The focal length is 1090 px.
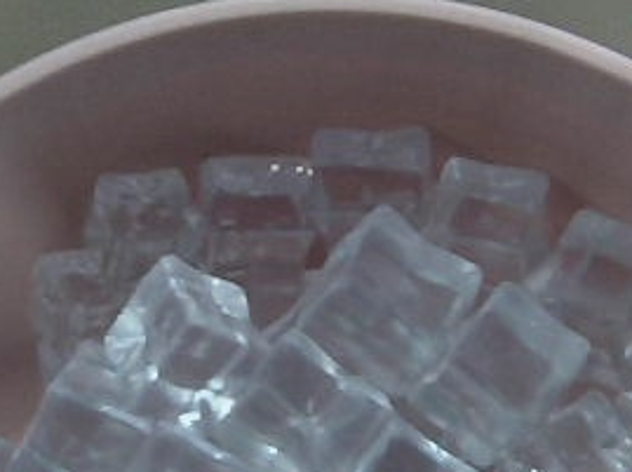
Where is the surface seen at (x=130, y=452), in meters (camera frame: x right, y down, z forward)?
(-0.034, 0.040, 0.199)

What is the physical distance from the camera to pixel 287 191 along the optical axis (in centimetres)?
21.2

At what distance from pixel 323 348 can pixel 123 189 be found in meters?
0.049

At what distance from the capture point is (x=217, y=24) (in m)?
0.166

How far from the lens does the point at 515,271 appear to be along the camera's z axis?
0.661ft

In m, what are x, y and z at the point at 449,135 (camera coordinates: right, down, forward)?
(0.024, -0.019, 0.200)

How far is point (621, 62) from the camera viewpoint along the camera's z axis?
0.165m

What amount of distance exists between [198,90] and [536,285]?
0.071 metres

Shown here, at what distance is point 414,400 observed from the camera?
7.85 inches

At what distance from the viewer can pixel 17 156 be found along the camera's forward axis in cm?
18.0

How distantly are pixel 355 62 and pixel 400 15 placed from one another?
1.7 cm

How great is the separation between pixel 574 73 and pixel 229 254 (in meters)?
0.076

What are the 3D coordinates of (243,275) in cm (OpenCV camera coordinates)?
(-1.4, 0.8, 21.1)

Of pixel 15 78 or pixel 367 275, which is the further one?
pixel 367 275

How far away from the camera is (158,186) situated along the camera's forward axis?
210 mm

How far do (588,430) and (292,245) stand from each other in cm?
6.5

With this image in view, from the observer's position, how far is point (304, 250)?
0.694 feet

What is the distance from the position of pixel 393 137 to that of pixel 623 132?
4.4 cm

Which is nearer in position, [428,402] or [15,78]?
[15,78]

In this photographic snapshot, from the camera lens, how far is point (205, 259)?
8.25 inches
